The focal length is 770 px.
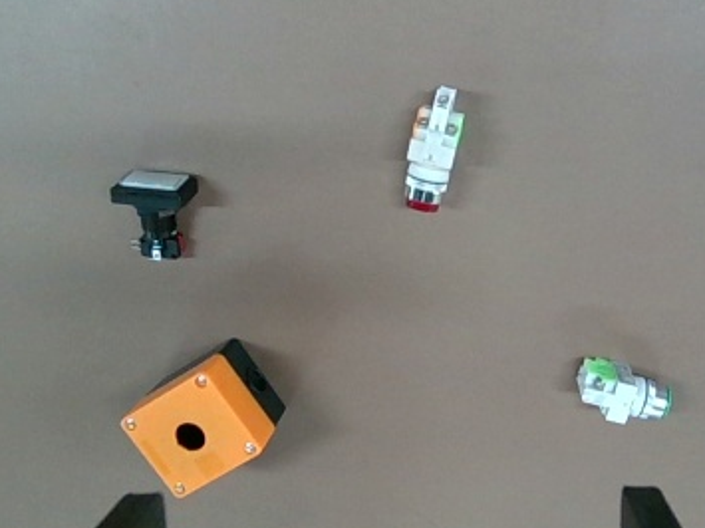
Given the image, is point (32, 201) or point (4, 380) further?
point (4, 380)

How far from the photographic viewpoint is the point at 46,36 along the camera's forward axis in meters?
0.56

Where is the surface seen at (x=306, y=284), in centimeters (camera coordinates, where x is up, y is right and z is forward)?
(-1.5, -3.2, 57.5)

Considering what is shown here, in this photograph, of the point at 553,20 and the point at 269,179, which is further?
the point at 269,179

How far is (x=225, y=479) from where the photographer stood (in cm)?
64.0

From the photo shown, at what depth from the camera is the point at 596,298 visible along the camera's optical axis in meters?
0.54

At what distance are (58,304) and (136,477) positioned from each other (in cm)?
15.4

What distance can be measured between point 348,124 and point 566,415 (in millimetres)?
268

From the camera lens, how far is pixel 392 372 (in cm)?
58.3

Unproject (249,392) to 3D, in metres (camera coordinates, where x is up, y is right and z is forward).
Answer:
(-0.092, -0.073, 0.578)

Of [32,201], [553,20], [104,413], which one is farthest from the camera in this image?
[104,413]

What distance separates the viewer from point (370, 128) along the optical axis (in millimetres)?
529

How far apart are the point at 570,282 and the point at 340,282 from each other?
0.17m

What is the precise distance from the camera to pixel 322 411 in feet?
1.98

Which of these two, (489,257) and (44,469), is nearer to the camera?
(489,257)

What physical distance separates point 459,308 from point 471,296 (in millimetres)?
13

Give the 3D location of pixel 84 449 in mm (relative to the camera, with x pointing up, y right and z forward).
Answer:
(-148, -212, 655)

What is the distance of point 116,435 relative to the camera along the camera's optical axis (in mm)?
646

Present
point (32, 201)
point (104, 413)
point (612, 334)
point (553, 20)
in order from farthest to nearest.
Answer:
point (104, 413), point (32, 201), point (612, 334), point (553, 20)

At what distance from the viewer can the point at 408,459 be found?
0.60 m

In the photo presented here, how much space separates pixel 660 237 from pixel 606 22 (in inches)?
5.96

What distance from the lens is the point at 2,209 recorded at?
1.976 feet

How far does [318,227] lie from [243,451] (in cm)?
16.4
